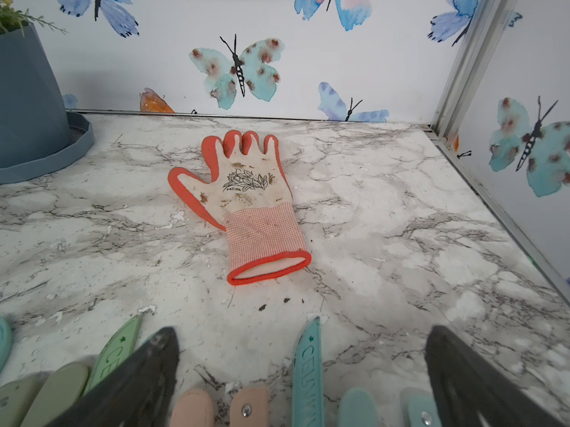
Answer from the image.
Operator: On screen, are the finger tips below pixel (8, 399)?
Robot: No.
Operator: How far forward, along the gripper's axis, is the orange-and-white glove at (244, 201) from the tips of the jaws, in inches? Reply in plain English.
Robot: Counting only the direction the gripper points, the orange-and-white glove at (244, 201) is ahead of the jaw tips by 6.5 inches.
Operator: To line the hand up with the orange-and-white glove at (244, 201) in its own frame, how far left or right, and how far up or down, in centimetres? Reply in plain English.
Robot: The sideways and vertical offset from the gripper's axis to the orange-and-white glove at (244, 201) is 5.3 centimetres left and 3.3 centimetres down.
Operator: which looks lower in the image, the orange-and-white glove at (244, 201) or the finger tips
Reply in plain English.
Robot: In the image, the finger tips appear lower than the orange-and-white glove at (244, 201).
